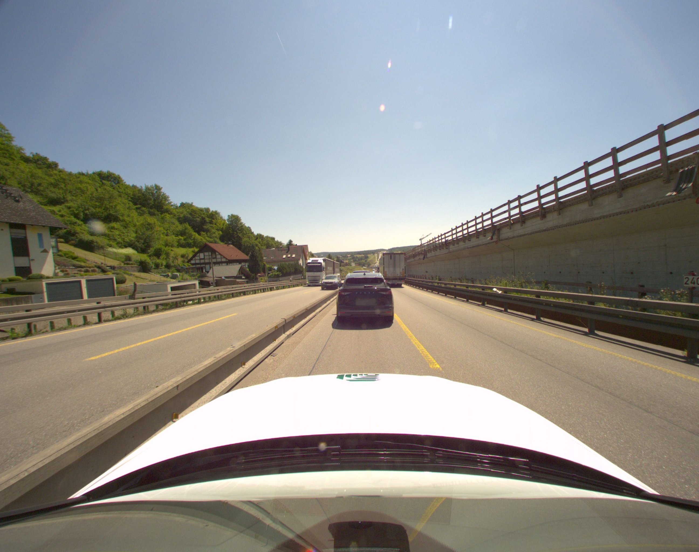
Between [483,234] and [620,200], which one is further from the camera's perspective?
[483,234]

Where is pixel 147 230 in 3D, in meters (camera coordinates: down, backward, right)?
(-9.93, -60.28, -47.77)

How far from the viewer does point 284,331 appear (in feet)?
21.2

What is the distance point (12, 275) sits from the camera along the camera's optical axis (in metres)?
26.2

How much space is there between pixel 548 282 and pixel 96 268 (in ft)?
157

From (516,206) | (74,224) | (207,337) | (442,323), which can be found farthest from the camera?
(74,224)

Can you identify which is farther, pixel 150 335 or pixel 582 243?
pixel 582 243

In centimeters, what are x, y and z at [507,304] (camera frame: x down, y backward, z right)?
(137, -1191, 697)

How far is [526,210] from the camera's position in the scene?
1389cm

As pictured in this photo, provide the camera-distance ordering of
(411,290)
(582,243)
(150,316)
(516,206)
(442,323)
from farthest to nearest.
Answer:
(411,290), (516,206), (582,243), (150,316), (442,323)

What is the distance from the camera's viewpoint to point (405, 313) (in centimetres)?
998

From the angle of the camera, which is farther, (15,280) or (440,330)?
(15,280)

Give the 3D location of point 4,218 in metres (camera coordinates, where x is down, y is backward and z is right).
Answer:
(-5.42, -25.62, -34.24)

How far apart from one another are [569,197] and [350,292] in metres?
10.6

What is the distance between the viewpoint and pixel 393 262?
1189 inches

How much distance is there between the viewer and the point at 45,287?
72.3 feet

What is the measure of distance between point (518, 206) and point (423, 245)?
22902 mm

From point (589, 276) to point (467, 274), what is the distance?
13575 millimetres

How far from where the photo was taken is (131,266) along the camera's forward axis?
4387 centimetres

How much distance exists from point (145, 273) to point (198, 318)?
45889 mm

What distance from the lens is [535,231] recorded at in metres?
13.5

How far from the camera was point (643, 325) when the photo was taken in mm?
5061

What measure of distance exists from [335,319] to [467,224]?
16938 millimetres
